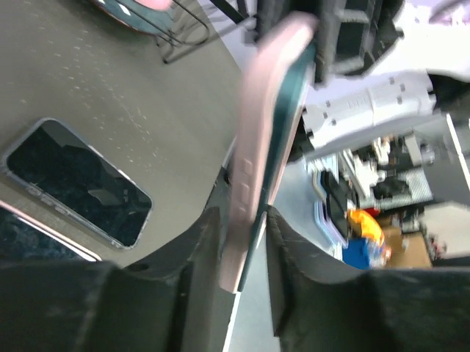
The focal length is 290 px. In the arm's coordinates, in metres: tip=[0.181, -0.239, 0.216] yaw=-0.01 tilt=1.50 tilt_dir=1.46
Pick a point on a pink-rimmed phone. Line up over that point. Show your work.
Pink-rimmed phone: pixel (283, 45)
Spot straight below the gripper: (62, 273)
Gap right in the picture ≈ -0.058 m (measured parallel to the ground, though from here the point appears right of the landing spot)
Gap up in the picture ≈ 0.015 m
Picture right, in the arm's axes = (cos(yaw), sin(yaw)) = (cos(-0.01), sin(-0.01)) = (1.000, -0.010)
Picture up, in the arm's axes = (-sin(yaw), cos(yaw)) = (0.010, 1.000)
Move = gap right · picture right + gap up · picture up = -0.058 · (1.000, -0.010) + 0.015 · (0.010, 1.000) = (-0.058, 0.016) m
Target = tip + move = (0.181, -0.239) + (-0.058, 0.016) = (0.123, -0.223) m
Length of the move = √((-0.058)² + 0.016²) = 0.060 m
Lined up already (within 0.02 m)? 0.060 ≥ 0.02, so no
